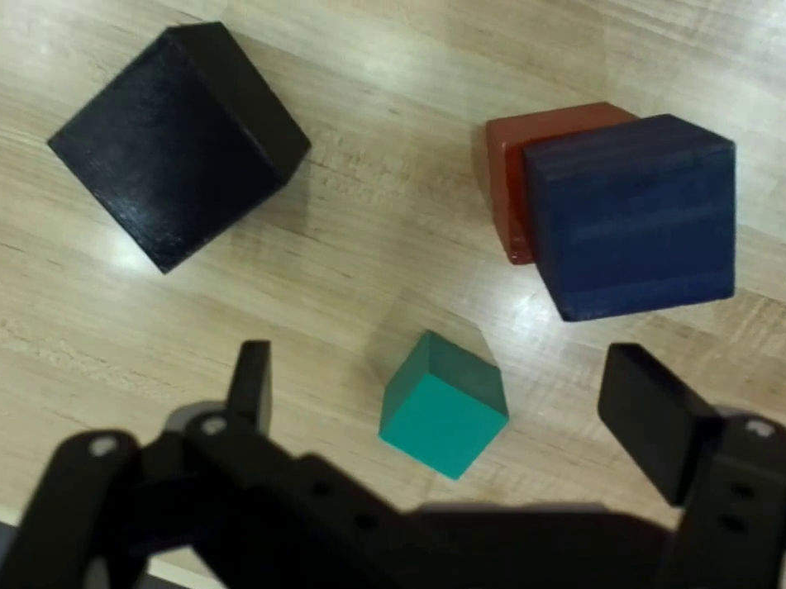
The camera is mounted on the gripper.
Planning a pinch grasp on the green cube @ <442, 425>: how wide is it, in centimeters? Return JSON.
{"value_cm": 6.0}

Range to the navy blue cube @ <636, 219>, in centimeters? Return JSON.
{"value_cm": 18.0}

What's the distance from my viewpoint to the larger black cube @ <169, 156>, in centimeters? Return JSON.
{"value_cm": 21.9}

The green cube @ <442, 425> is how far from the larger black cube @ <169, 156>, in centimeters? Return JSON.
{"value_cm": 16.7}

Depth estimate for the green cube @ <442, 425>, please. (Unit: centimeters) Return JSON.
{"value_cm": 28.0}

